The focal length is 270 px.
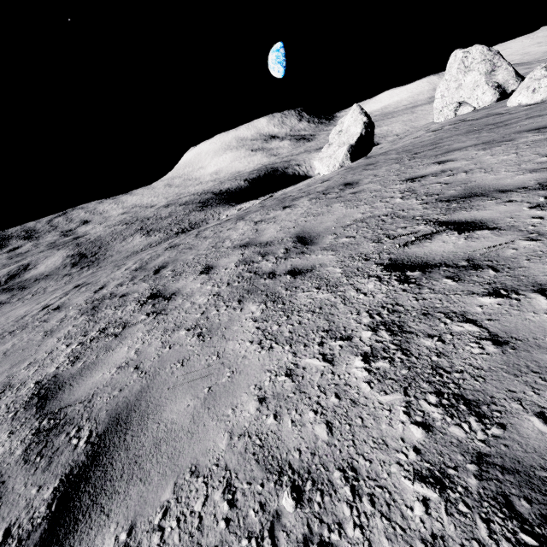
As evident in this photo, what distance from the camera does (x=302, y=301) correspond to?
287cm

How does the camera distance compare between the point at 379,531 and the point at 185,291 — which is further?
the point at 185,291

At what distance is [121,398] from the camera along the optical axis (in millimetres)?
2381

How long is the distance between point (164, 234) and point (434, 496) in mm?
77613

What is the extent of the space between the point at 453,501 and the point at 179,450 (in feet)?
4.70

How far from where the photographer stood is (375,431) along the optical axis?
4.55 ft

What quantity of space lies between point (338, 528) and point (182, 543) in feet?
2.32

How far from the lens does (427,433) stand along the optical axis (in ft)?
4.24

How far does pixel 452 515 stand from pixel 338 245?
3.25m

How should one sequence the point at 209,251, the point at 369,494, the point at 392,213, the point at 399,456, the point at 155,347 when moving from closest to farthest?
the point at 369,494, the point at 399,456, the point at 155,347, the point at 392,213, the point at 209,251

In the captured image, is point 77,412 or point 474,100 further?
point 474,100

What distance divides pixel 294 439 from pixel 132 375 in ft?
6.20

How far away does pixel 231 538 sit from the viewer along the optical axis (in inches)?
46.5

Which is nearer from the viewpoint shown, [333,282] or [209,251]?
[333,282]

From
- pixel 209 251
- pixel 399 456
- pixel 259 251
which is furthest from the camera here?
pixel 209 251

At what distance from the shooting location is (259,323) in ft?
9.04

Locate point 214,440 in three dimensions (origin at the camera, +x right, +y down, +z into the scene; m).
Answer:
(-0.36, 1.02, 1.67)

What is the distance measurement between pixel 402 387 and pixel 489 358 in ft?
1.65

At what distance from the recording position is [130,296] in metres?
5.56

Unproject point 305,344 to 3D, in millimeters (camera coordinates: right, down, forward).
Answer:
(258, 574, 2201)

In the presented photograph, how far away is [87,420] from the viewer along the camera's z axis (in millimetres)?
2260

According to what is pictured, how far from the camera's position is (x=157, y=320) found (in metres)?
3.74

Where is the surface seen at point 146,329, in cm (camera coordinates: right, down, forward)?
(-167, 74, 360)
